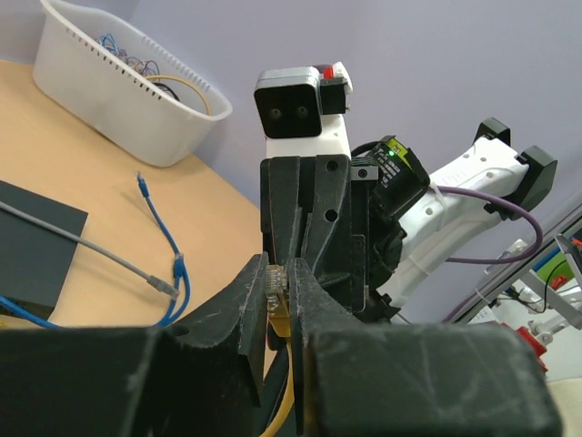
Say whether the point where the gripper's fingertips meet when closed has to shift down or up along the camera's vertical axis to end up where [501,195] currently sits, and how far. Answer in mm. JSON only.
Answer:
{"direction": "up", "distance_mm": 50}

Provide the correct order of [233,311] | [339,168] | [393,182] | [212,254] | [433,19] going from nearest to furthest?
[233,311] < [339,168] < [393,182] < [212,254] < [433,19]

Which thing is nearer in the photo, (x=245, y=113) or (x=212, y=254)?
(x=212, y=254)

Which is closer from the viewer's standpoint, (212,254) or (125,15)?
(212,254)

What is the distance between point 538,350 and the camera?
127.8 centimetres

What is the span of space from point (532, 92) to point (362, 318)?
22.21 inches

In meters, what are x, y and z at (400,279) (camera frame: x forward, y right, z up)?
(0.498, 0.150, -0.077)

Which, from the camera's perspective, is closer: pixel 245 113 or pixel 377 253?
pixel 377 253

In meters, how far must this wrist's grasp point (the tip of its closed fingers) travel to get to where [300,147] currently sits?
0.12

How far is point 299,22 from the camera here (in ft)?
2.43

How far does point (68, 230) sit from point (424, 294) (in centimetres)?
74.4

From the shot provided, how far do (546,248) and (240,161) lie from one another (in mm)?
690

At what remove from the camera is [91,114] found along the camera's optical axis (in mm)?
625

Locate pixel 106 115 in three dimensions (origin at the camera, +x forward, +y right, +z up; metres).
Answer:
(0.619, -0.327, 0.190)

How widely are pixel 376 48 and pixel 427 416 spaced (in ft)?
2.64

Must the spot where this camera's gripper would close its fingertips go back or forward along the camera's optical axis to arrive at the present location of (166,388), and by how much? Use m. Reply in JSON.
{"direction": "back", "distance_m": 0.107}

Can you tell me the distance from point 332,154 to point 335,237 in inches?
2.04

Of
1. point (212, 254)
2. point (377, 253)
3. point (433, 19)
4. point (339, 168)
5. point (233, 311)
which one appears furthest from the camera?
point (433, 19)

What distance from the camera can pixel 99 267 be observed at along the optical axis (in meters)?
0.42

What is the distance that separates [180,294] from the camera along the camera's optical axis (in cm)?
47.7

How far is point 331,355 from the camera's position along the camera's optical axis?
1.33 inches

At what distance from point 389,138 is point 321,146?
8.8 centimetres

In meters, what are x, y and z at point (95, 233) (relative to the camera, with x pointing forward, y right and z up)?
(0.461, -0.258, -0.013)

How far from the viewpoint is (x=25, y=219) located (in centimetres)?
37.6

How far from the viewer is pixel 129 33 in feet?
2.52

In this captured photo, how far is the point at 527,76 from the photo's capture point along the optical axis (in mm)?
680

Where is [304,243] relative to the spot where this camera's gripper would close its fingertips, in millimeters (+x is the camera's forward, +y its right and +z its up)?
(51, 12, 5)
